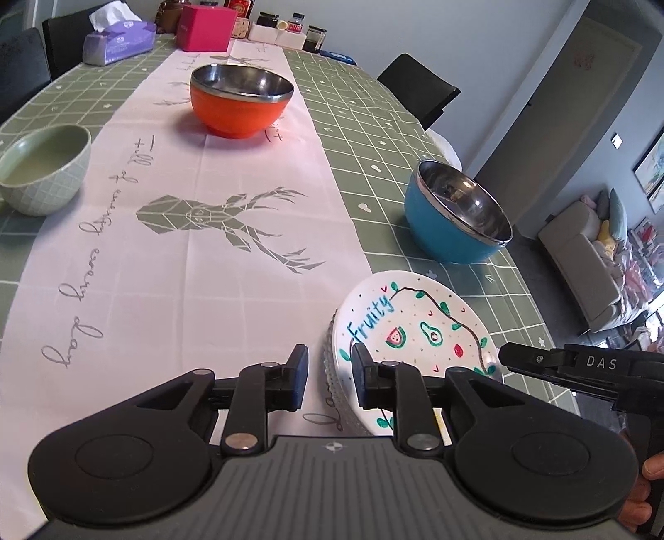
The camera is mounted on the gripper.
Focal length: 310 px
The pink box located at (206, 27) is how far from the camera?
It's roughly 506 millimetres from the lens.
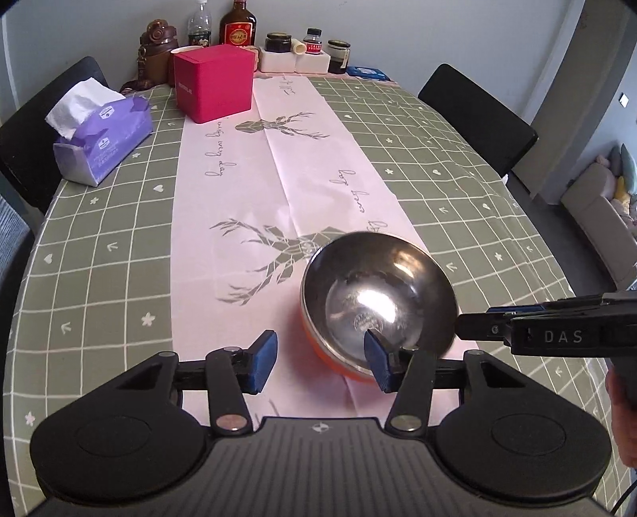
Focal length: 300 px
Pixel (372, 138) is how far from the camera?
It's roughly 505 millimetres from the lens.
